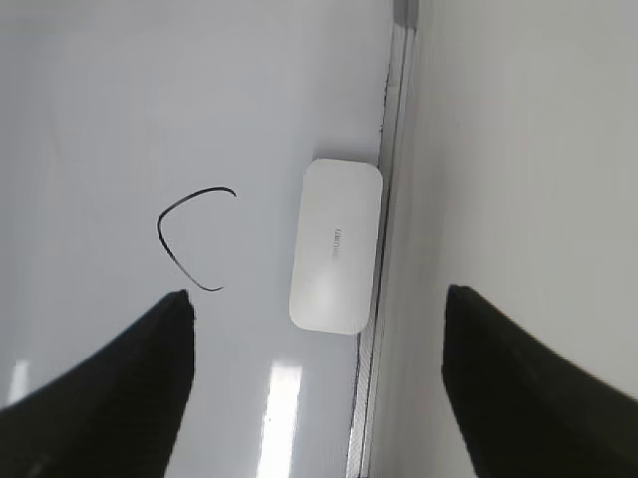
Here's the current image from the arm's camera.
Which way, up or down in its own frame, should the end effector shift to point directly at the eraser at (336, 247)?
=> down
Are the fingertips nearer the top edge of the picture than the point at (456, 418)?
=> yes
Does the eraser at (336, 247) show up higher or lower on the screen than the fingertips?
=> higher
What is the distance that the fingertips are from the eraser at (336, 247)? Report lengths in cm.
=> 27.6 centimetres
